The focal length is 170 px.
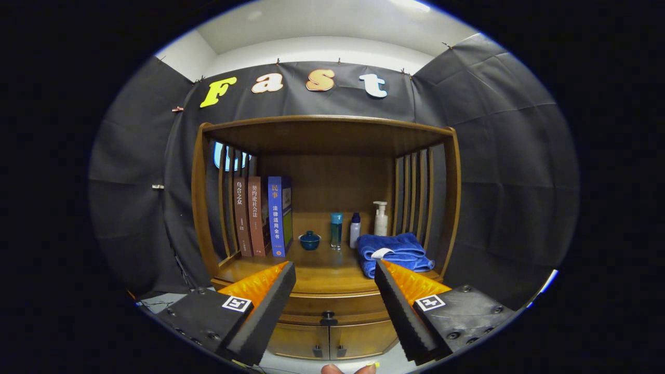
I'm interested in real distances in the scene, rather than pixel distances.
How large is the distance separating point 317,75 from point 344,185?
1052 mm

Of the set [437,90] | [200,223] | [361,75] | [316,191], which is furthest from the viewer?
[361,75]

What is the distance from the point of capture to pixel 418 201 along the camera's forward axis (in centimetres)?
46.2

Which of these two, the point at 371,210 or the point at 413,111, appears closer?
the point at 371,210

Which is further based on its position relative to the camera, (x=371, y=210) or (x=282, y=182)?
(x=371, y=210)

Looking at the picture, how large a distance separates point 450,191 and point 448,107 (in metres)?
0.924

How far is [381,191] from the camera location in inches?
25.34

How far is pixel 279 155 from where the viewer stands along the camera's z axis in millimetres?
594

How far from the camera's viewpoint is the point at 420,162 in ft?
1.487

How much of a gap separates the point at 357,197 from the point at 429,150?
328 mm

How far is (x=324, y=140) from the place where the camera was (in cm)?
41.0

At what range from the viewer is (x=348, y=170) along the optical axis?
632mm

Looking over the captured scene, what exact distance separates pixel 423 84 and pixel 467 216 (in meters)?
1.210

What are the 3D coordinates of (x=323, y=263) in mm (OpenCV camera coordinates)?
(-37, 223, 441)

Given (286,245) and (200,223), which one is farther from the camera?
(286,245)

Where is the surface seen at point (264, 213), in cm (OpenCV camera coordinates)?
(-20.9, 6.5, 46.2)

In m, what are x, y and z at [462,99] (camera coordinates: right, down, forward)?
(0.761, -0.653, 0.652)

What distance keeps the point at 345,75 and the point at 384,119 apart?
1150mm

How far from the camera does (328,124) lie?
11.56 inches

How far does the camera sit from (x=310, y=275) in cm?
36.8

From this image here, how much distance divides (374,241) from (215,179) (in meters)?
0.953

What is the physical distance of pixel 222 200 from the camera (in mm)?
353

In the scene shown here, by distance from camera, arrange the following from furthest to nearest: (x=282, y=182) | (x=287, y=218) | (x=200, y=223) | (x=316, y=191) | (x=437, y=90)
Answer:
1. (x=437, y=90)
2. (x=316, y=191)
3. (x=287, y=218)
4. (x=282, y=182)
5. (x=200, y=223)
